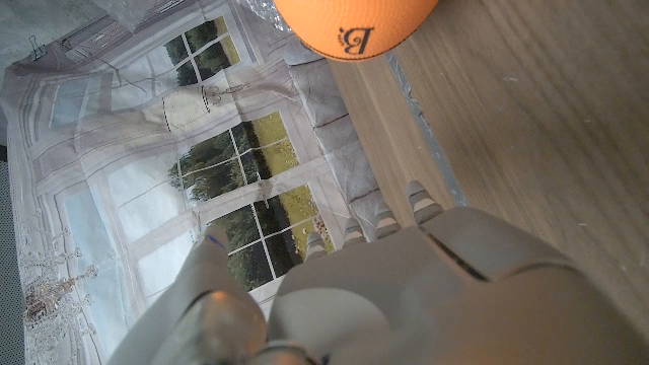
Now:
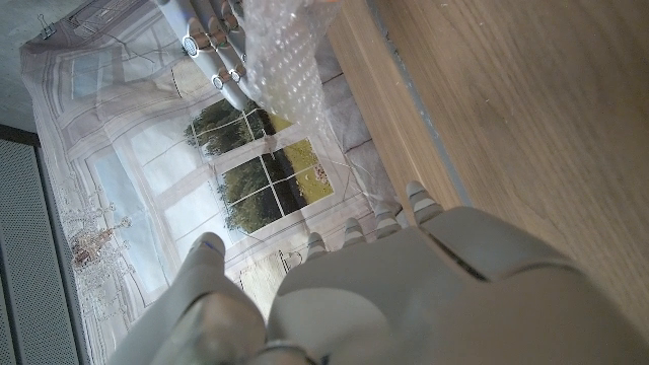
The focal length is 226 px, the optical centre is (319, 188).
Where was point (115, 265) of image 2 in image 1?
[73, 322]
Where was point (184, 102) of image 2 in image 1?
[172, 137]
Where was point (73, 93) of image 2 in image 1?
[51, 121]
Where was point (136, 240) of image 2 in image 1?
[101, 294]
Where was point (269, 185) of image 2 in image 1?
[260, 239]
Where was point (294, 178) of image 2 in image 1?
[290, 232]
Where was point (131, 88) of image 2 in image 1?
[117, 118]
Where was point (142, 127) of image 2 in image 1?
[122, 163]
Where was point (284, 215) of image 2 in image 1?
[275, 277]
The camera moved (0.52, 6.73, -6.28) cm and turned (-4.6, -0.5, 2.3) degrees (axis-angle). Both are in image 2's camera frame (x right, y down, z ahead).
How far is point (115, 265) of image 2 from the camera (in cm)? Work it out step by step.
In image 1: (73, 322)
Lens distortion: small, but non-square pixels can throw off triangulation
Depth ≈ 57.4 cm
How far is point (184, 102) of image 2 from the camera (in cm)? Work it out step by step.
In image 1: (172, 137)
Lens distortion: small, but non-square pixels can throw off triangulation
Depth ≈ 59.9 cm
